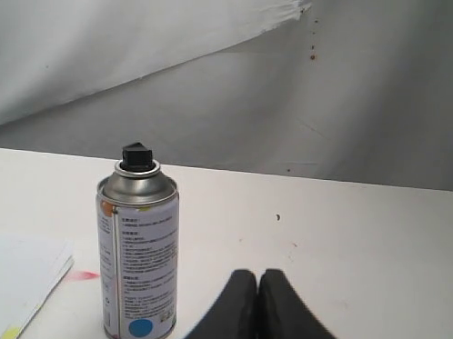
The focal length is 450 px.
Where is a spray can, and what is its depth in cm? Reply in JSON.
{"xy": [139, 259], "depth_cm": 33.2}
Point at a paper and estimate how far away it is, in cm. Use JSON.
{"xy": [1, 294], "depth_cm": 40.3}
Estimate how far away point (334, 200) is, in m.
0.65
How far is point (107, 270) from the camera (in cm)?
34.1
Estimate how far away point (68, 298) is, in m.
0.41
